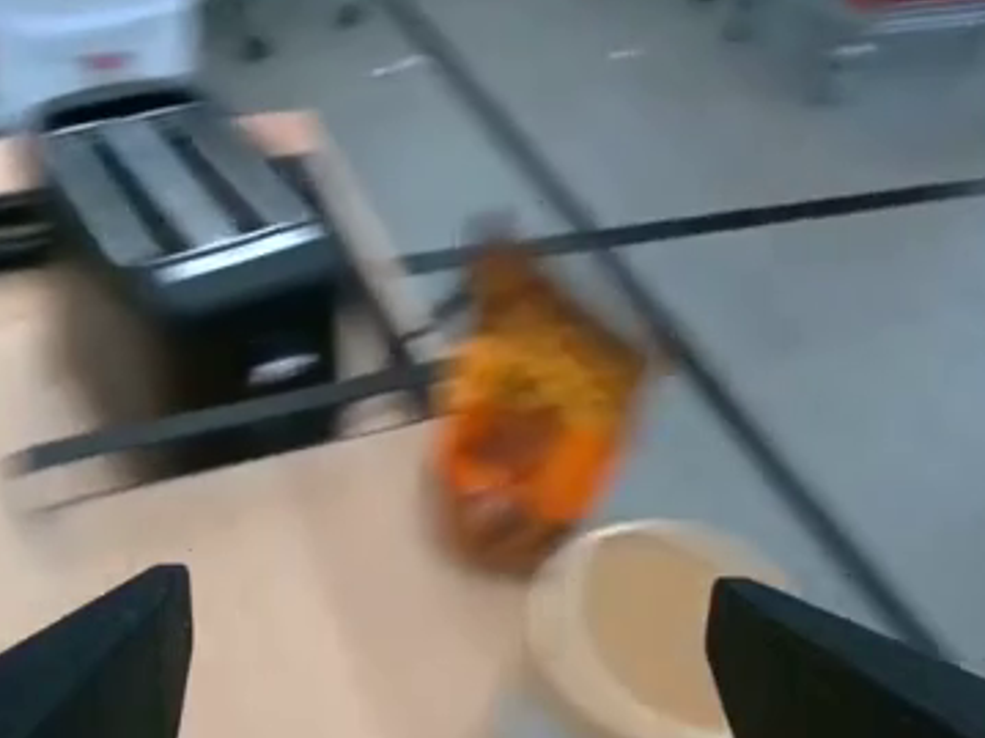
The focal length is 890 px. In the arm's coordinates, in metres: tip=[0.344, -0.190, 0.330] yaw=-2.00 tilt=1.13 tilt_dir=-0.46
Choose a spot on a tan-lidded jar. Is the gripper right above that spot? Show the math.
Tan-lidded jar: pixel (629, 662)
Spot straight below the gripper: below the picture
Gap right in the picture ≈ 0.052 m
Gap up in the picture ≈ 0.043 m
Picture right, in the arm's axes = (cos(yaw), sin(yaw)) = (cos(-2.00), sin(-2.00)) = (-0.416, -0.909)
Picture up, in the arm's axes = (-sin(yaw), cos(yaw)) = (0.909, -0.416)
Move = gap right × picture right + gap up × picture up = 0.052 × (-0.416, -0.909) + 0.043 × (0.909, -0.416) = (0.017, -0.065) m
New position = tip + move = (0.344, -0.190) + (0.017, -0.065) = (0.361, -0.255) m
Distance to move = √(0.017² + (-0.065)²) = 0.067 m
Lined up (within 0.02 m)? 0.067 ≥ 0.02, so no
